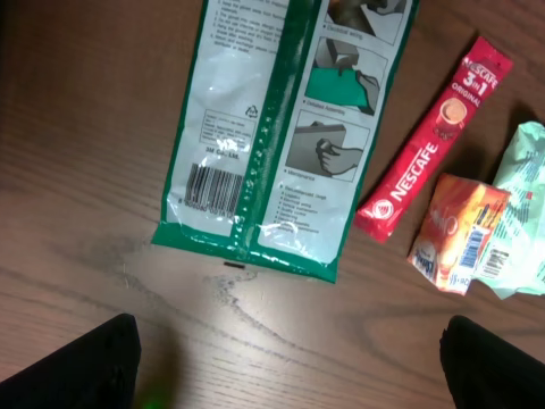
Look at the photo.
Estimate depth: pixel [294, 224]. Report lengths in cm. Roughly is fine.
Estimated at 26 centimeters.
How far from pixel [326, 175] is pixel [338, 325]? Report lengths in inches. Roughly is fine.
Close to 5 inches.
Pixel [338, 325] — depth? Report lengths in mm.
301 millimeters or so.
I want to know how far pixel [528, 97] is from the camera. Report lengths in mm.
Depth: 260 millimeters.
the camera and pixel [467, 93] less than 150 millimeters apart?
no
